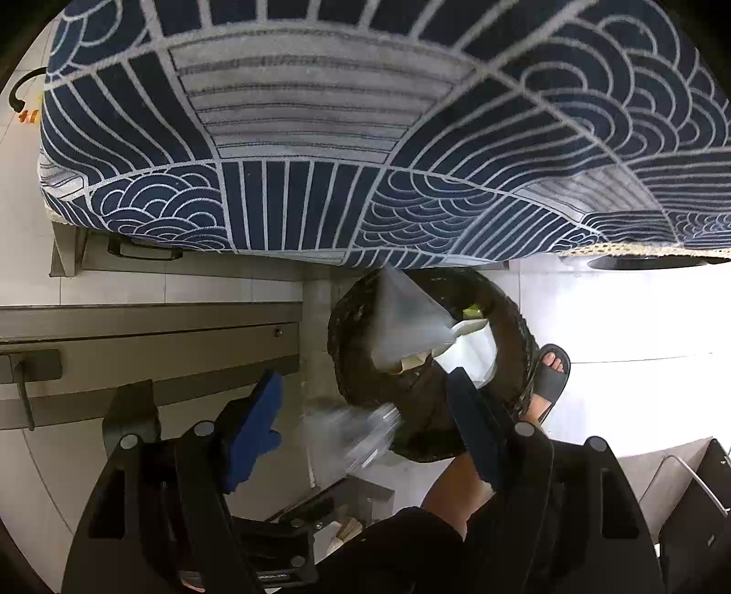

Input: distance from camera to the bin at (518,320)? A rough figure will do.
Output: 26 centimeters.
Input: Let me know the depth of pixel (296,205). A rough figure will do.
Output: 13 centimeters.
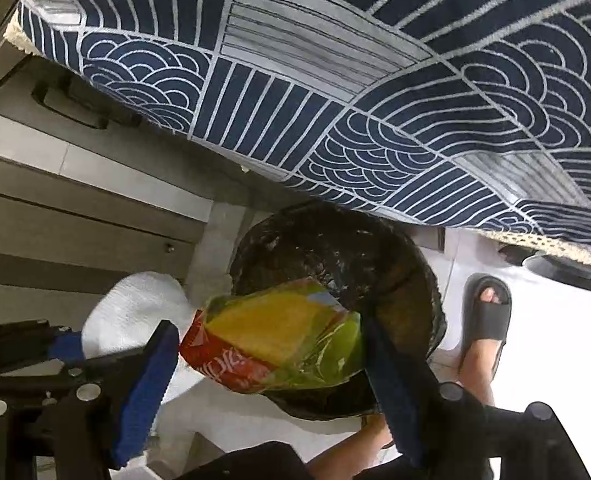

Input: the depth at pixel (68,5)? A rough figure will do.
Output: 10 centimeters.
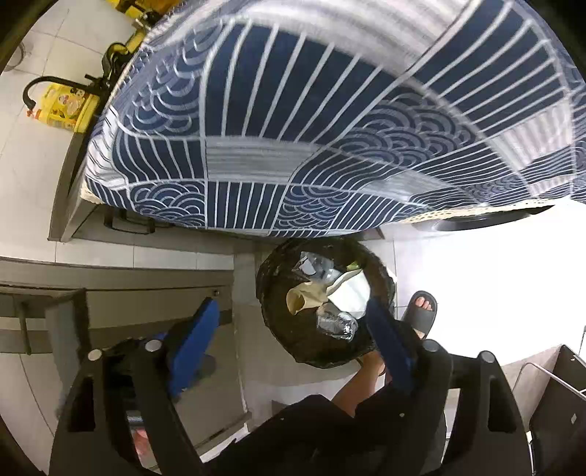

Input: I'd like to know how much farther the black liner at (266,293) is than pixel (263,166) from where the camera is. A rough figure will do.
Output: 27 centimeters.
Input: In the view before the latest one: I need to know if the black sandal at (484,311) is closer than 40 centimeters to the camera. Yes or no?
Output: No.
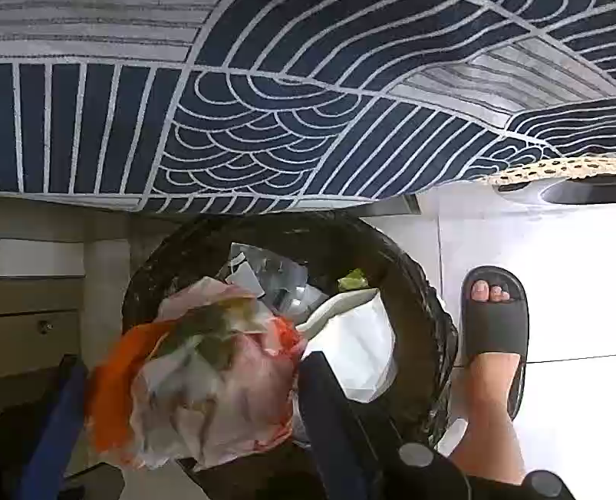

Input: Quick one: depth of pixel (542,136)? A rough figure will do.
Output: 22 centimeters.
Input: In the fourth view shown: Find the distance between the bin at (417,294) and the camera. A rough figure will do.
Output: 33 centimeters.
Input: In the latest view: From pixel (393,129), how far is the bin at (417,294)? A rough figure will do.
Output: 16 centimeters.
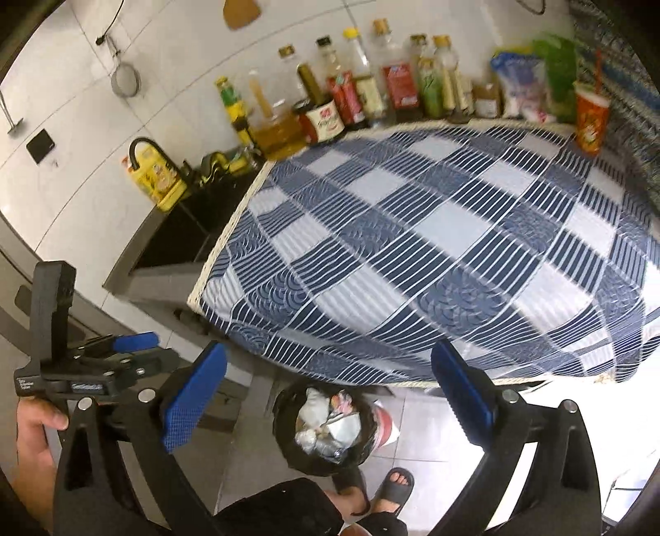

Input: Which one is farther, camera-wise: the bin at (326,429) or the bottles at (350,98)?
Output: The bin.
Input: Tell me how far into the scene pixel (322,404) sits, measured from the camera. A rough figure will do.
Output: 57 centimeters.
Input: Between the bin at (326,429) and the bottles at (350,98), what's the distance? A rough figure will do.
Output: 77 centimeters.
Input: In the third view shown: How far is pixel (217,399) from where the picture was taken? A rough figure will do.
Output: 90 centimeters.
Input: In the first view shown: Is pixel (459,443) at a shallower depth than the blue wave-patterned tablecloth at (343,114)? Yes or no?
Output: No.
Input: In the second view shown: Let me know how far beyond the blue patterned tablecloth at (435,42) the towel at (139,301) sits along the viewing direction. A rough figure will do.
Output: 8 centimeters.
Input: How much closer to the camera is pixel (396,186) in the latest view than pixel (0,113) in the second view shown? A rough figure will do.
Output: 8 centimeters.
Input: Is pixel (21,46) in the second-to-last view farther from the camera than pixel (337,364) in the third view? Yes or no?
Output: No.
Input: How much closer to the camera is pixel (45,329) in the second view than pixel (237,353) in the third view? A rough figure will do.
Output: 93 centimeters.
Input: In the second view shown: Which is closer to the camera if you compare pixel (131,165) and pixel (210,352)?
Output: Pixel (210,352).
